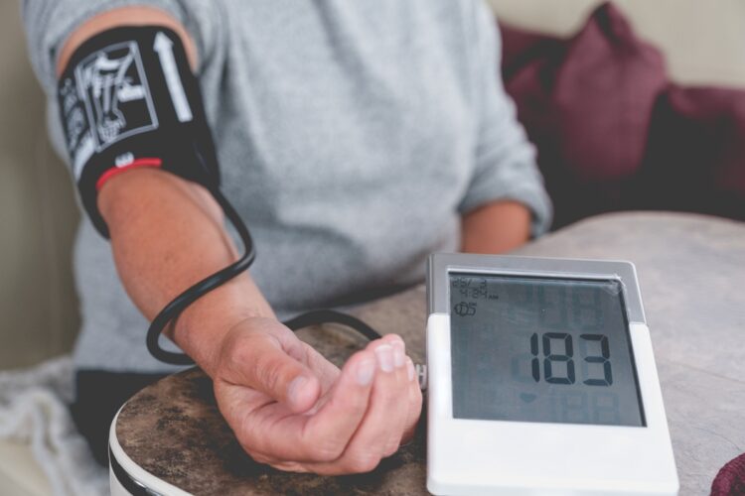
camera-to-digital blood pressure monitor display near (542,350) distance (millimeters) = 785
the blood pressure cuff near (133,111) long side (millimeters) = 144
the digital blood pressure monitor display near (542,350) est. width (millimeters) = 84
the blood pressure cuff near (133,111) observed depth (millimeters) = 928
